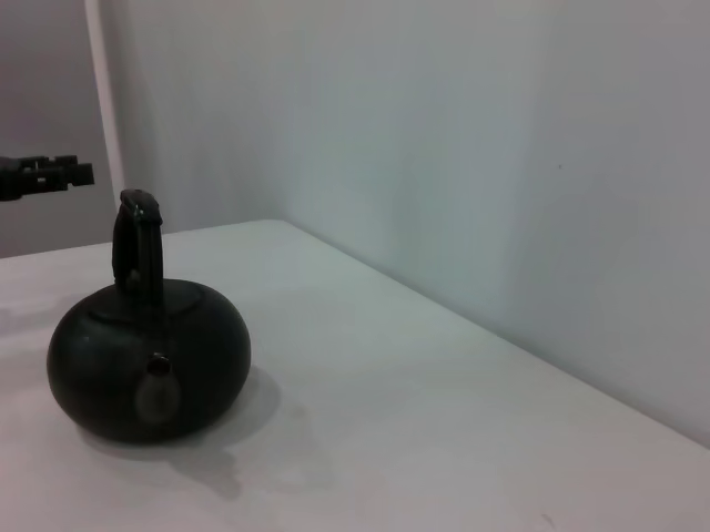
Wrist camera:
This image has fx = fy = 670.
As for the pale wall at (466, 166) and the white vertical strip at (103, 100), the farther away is the white vertical strip.
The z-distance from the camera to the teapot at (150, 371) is 36.0 cm.
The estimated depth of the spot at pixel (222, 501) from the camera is 38.6 cm.
